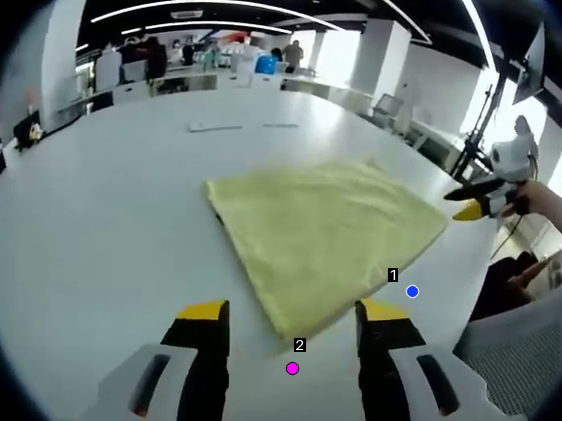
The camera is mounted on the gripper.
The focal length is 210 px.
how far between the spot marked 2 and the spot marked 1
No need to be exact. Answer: approximately 155 mm
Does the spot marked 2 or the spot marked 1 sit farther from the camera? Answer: the spot marked 1
